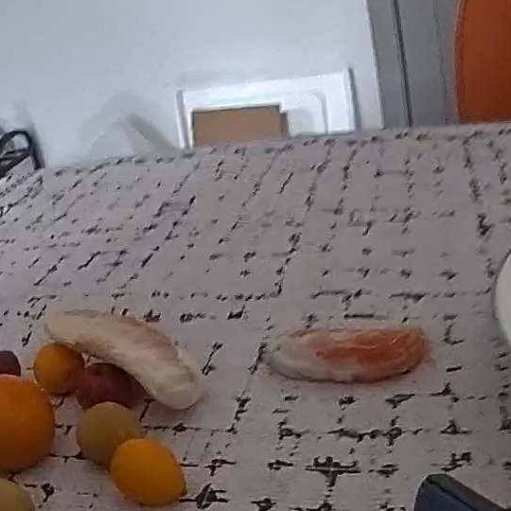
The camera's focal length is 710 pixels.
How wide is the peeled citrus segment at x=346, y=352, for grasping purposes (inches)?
1.0 inches
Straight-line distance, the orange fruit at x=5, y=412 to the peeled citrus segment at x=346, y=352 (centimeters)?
14.1 centimeters
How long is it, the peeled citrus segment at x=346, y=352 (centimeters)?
6.9 centimeters
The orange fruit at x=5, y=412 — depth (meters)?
0.276 meters
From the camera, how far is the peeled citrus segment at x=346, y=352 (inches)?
11.2 inches
